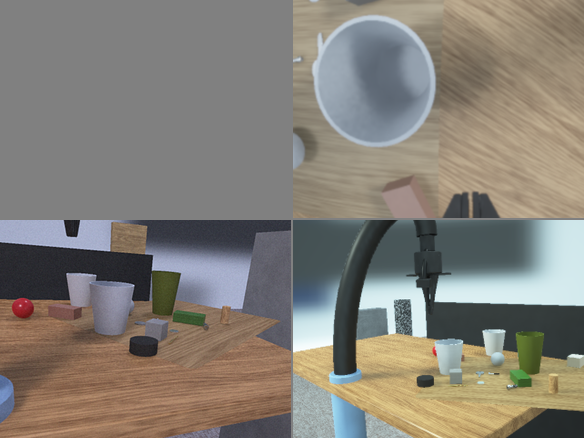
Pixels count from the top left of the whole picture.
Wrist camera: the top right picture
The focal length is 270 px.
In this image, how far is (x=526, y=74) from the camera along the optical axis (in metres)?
0.242

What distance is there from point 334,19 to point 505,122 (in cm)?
20.3

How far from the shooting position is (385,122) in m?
0.207

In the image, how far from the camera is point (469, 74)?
0.814ft

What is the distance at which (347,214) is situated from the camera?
0.297m

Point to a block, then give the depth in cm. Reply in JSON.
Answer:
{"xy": [410, 207], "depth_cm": 25.7}

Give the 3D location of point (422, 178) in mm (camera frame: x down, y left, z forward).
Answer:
(73, 18, 275)

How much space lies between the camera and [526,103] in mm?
248

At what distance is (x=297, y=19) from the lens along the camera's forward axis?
25.7 centimetres

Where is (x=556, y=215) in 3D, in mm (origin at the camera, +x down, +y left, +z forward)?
(125, -132, 269)

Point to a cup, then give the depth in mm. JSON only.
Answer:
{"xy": [375, 81], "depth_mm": 251}

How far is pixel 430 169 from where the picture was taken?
0.891ft

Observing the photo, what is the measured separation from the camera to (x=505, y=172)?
0.264m
